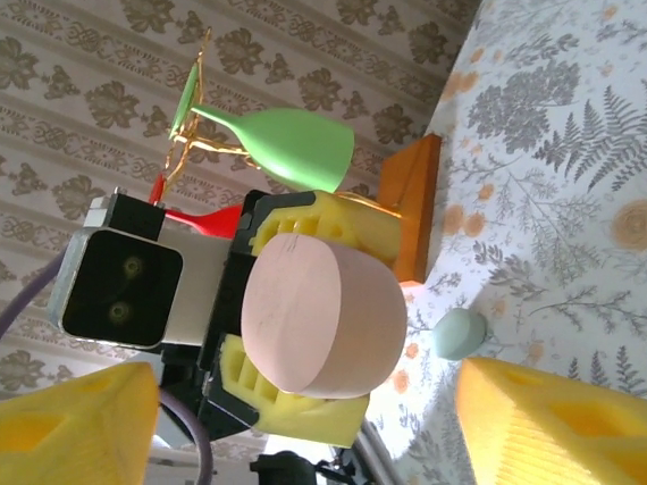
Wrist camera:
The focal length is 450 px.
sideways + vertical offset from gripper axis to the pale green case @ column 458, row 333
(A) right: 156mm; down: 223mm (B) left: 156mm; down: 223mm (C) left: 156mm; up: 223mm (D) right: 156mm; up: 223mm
A
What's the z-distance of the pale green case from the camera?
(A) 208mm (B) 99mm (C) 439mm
C
